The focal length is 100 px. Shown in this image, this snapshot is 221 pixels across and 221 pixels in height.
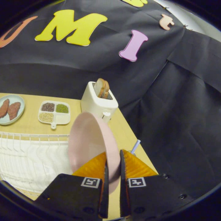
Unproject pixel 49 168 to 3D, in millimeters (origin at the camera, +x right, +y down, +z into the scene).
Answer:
(-219, 231, 234)

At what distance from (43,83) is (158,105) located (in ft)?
3.160

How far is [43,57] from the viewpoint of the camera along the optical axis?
1.245 ft

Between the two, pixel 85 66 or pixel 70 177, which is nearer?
pixel 70 177

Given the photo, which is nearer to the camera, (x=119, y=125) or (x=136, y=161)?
(x=136, y=161)

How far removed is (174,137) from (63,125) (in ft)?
2.805

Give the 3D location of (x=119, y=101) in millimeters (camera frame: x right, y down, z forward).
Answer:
(87, -94, 920)

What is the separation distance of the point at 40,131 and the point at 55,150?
13.0cm

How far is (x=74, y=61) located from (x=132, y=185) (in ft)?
2.145

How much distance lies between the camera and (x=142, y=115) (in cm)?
100.3

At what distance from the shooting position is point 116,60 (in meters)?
0.605

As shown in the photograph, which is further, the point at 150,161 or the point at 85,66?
the point at 85,66

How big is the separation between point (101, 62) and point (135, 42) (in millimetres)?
306

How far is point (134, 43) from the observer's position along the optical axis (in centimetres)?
52.6

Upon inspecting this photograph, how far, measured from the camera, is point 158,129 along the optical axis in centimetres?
84.7

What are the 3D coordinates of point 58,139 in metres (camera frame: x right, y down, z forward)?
(-0.216, 0.134, 0.354)

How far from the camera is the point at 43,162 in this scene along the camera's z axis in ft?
0.791

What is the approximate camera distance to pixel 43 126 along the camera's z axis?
0.375m

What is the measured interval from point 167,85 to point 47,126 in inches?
37.92

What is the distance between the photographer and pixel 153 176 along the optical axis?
6.3cm

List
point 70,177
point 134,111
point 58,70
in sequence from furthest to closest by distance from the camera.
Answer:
point 134,111 → point 58,70 → point 70,177

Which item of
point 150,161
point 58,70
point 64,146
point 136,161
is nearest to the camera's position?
point 136,161

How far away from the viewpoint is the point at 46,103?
48.5cm
